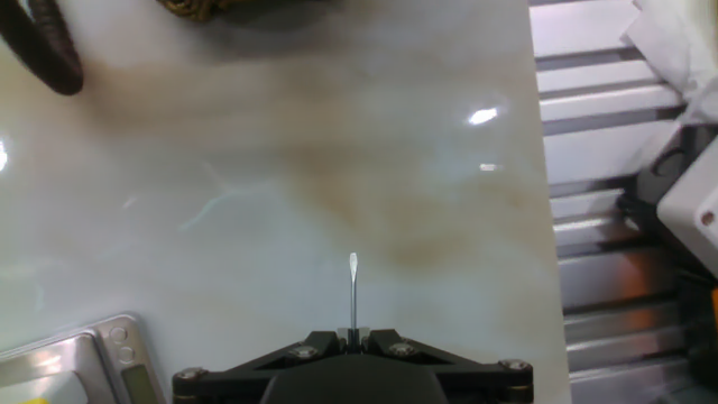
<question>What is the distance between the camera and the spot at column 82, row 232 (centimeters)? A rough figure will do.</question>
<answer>Somewhere near 30 cm.</answer>
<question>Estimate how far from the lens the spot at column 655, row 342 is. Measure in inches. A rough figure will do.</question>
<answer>It's roughly 14 in from the lens.</answer>
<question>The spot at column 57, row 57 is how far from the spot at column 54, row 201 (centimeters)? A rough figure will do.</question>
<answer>Somewhere around 10 cm.</answer>
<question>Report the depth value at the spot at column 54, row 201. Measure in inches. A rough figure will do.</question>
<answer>The camera is 12 in from the spot at column 54, row 201.</answer>
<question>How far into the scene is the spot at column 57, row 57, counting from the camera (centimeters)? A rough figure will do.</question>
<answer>Depth: 23 cm.</answer>
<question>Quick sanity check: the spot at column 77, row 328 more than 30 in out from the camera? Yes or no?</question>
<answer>No</answer>
